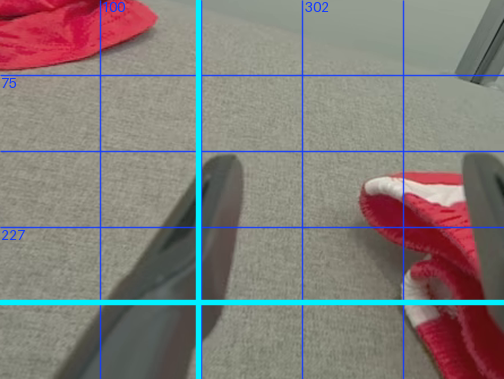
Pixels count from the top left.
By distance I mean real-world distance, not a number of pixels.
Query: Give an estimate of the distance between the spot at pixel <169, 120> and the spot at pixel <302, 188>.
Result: Approx. 2.8 inches
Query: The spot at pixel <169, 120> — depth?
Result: Approx. 11.0 inches
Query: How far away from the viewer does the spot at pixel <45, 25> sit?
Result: Approx. 11.9 inches
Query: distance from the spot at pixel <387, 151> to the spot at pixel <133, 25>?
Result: Approx. 6.3 inches
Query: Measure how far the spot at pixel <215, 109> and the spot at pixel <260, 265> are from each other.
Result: Approx. 4.0 inches
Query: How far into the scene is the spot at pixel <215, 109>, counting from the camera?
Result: Approx. 11.6 inches
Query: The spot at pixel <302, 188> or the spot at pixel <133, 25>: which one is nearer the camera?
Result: The spot at pixel <302, 188>
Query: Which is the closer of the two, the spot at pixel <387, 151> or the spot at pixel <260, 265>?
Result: The spot at pixel <260, 265>
